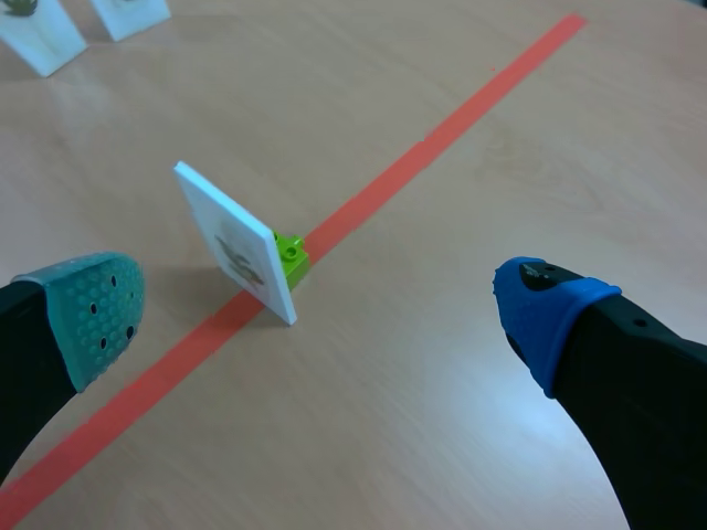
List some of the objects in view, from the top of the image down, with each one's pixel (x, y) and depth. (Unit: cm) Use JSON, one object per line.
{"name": "white square card", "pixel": [41, 32], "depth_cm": 35.7}
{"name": "white square card", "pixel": [244, 247], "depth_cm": 22.0}
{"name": "green toy block", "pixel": [295, 262], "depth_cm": 27.6}
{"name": "red tape strip", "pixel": [19, 498], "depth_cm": 22.7}

